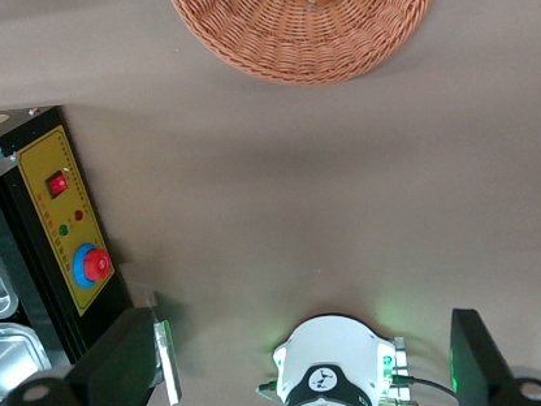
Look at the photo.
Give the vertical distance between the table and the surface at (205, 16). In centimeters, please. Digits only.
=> 3.8
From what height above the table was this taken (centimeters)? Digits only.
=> 59.4
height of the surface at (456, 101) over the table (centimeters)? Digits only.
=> 0.0
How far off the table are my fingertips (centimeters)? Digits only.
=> 46.6
